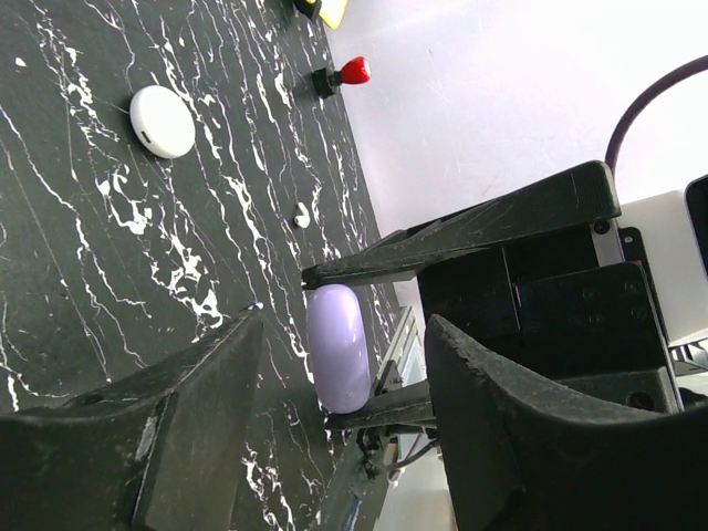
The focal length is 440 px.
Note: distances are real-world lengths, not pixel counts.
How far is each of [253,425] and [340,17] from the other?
0.61 meters

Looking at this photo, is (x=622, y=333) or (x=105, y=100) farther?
(x=105, y=100)

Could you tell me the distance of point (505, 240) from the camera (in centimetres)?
17.1

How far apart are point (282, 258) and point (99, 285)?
0.710 feet

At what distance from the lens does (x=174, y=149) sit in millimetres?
300

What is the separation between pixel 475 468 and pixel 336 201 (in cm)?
54.5

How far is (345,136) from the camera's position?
27.87 inches

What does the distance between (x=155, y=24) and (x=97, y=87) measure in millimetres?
96

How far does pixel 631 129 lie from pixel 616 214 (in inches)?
24.48

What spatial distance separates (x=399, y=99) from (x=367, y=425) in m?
0.68

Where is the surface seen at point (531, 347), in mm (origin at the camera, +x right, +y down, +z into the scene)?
(81, 34, 188)

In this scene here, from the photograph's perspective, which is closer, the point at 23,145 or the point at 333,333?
the point at 333,333

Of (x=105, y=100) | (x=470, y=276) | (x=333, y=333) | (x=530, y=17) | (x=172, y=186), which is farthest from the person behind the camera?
(x=530, y=17)

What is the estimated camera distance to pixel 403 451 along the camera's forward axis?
0.68m

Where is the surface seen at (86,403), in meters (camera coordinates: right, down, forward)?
(-0.044, 0.023, 0.073)

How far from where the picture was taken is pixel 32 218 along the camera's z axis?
0.22 metres

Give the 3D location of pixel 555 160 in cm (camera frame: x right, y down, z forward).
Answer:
(33.9, -17.4, 69.7)

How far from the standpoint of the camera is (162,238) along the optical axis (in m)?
0.30

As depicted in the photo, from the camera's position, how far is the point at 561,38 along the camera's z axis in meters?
0.64

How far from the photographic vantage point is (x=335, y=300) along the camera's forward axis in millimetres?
157

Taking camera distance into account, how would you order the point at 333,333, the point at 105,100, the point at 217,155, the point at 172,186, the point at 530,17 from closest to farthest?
the point at 333,333 < the point at 105,100 < the point at 172,186 < the point at 217,155 < the point at 530,17

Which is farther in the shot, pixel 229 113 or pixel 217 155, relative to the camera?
pixel 229 113

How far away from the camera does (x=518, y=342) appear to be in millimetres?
195
